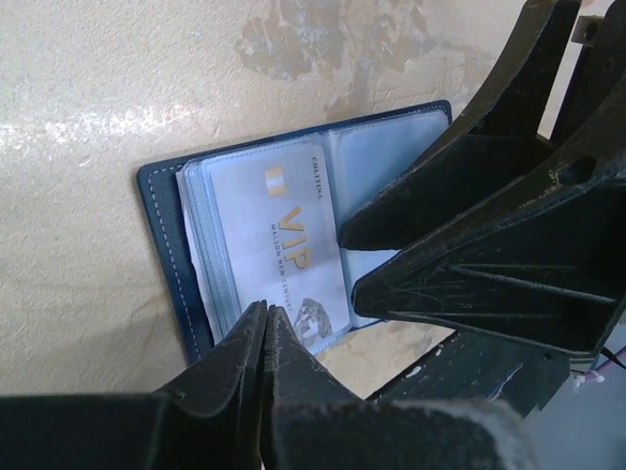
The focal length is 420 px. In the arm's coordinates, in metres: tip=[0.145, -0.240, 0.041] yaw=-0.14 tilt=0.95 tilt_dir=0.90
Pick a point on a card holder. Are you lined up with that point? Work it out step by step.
Card holder: pixel (370, 149)
Where the gripper would land if lowered straight down: (240, 304)
Offset right in the image ~ 0.065 m
Offset up in the image ~ 0.066 m
Image right, in the arm's axes = (cos(yaw), sin(yaw)) = (cos(-0.14), sin(-0.14)) = (0.990, -0.140)
Image up, in the arm's axes = (-sin(yaw), cos(yaw)) = (0.140, 0.990)
Move = offset right * image right + offset up * image up = 0.065 * (0.990, -0.140) + 0.066 * (0.140, 0.990) = (0.074, 0.056) m
New position = tip + move = (0.145, -0.240) + (0.074, 0.056) = (0.219, -0.184) m
Distance to move = sqrt(0.074**2 + 0.056**2) = 0.093 m
Lined up (within 0.02 m)? 0.093 >= 0.02, so no
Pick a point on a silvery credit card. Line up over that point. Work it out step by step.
Silvery credit card: pixel (272, 193)
Where the gripper would land if lowered straight down: (240, 304)
Offset right in the image ~ 0.013 m
Offset up in the image ~ 0.043 m
Image right, in the arm's axes = (cos(yaw), sin(yaw)) = (cos(-0.14), sin(-0.14)) = (0.990, -0.140)
Image up, in the arm's axes = (-sin(yaw), cos(yaw)) = (0.140, 0.990)
Move = offset right * image right + offset up * image up = 0.013 * (0.990, -0.140) + 0.043 * (0.140, 0.990) = (0.019, 0.041) m
New position = tip + move = (0.145, -0.240) + (0.019, 0.041) = (0.164, -0.199) m
Distance to move = sqrt(0.019**2 + 0.041**2) = 0.045 m
Lined up to begin with (within 0.02 m)? 0.045 >= 0.02, so no
